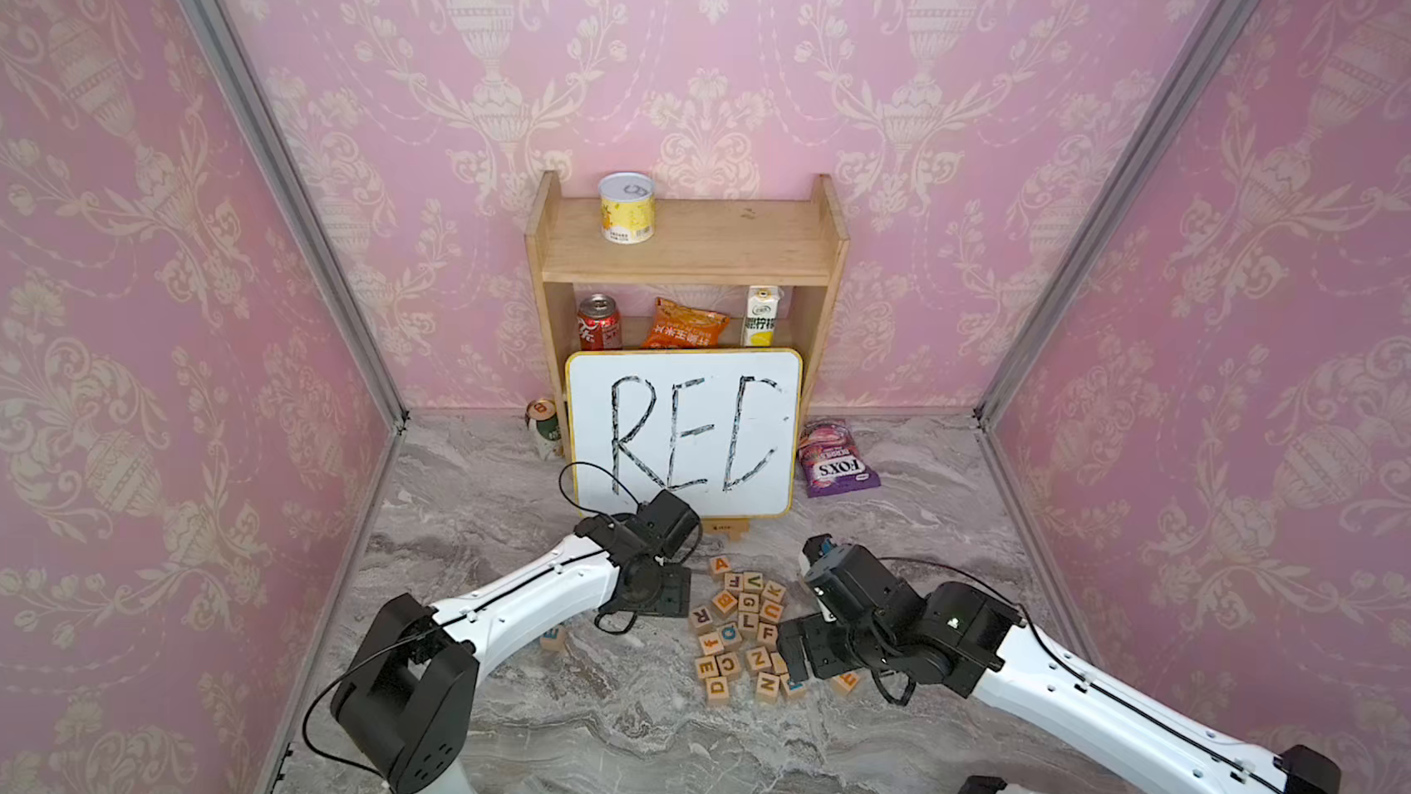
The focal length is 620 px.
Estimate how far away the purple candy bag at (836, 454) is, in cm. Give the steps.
Edge pixels: (828, 416), (845, 492)
Physical size ≈ 15.2 cm
Apparent size = sqrt((845 - 828)^2 + (492 - 416)^2) = 78 px
Depth = focal length * physical size / apparent size = 620 * 15.2 / 78 = 120.8 cm
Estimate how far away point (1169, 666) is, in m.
0.839
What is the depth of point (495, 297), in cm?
105.9
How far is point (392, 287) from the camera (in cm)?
105.1
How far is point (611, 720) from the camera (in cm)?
85.6
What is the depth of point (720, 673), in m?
0.870
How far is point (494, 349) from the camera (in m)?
1.151
